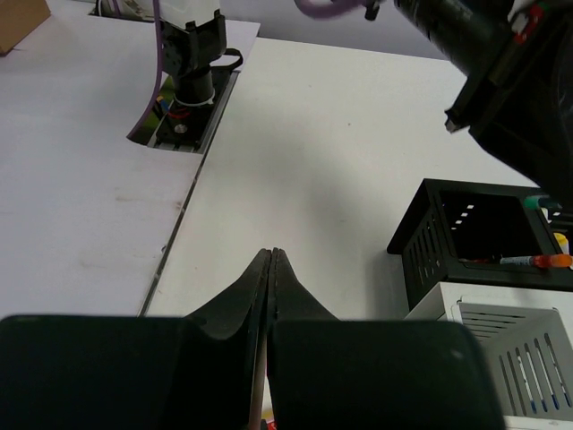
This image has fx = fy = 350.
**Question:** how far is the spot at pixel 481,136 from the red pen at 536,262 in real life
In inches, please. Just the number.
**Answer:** 4.5

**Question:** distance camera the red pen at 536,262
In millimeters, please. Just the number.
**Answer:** 279

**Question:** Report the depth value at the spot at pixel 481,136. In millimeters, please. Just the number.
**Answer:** 257

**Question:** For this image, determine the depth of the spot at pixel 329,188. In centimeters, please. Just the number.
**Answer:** 49.2

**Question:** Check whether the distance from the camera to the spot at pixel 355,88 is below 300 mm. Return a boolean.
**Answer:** False

